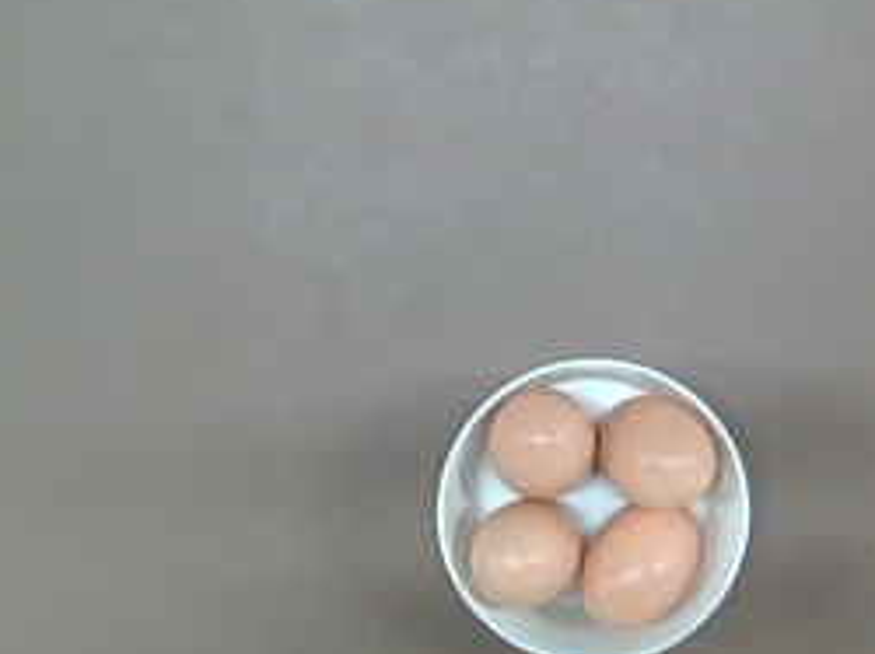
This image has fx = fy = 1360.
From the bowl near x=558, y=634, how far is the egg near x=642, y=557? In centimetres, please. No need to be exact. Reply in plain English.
My estimate is 5 cm.

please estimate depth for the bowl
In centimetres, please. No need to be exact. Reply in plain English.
Looks like 53 cm.

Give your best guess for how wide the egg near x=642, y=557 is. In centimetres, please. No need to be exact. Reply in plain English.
Approximately 4 cm.

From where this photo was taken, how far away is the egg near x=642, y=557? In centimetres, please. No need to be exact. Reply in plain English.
Depth: 52 cm.

